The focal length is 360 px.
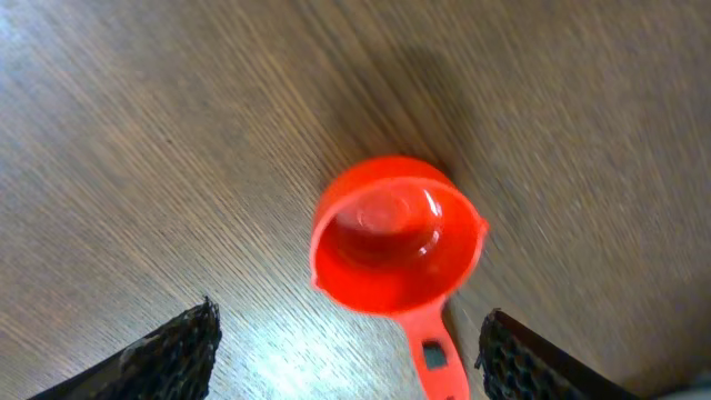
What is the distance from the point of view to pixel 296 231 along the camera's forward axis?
0.15m

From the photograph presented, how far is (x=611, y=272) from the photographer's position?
168 millimetres

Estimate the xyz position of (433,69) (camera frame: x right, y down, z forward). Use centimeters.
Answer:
(2.8, -4.7, 13.0)

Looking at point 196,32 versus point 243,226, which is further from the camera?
point 243,226

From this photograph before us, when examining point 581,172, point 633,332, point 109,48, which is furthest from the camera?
point 633,332

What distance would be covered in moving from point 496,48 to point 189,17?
107 mm

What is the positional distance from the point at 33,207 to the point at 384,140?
13.7 cm

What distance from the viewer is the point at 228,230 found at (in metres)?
0.15

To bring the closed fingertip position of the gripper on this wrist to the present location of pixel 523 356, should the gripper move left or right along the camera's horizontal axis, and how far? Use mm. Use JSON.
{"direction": "right", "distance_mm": 37}

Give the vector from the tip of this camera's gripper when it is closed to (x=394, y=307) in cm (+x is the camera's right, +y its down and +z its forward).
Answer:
(1.6, 0.7, 4.2)

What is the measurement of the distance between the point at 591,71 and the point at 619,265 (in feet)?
0.30

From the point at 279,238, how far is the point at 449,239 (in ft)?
0.22

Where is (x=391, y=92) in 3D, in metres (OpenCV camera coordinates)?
(0.013, -0.039, 0.132)

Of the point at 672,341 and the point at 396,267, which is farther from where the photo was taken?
the point at 672,341

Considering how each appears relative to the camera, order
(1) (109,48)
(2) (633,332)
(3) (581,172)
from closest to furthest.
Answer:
(1) (109,48)
(3) (581,172)
(2) (633,332)

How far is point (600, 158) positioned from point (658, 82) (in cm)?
3.4

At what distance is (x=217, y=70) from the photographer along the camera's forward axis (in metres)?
0.12

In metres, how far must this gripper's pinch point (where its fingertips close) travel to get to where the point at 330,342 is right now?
0.08

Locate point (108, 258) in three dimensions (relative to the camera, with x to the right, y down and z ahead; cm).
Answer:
(-10.2, 2.4, 14.7)

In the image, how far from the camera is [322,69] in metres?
0.13

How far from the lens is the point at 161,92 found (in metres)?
0.13

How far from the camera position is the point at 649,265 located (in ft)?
0.55

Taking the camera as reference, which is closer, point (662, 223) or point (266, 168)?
point (266, 168)

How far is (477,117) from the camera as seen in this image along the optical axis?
0.14m

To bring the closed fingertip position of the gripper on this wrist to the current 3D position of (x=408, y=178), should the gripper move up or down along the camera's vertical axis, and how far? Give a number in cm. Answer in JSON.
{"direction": "up", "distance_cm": 4.0}

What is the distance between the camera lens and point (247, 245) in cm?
14.9

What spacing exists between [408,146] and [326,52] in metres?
0.04
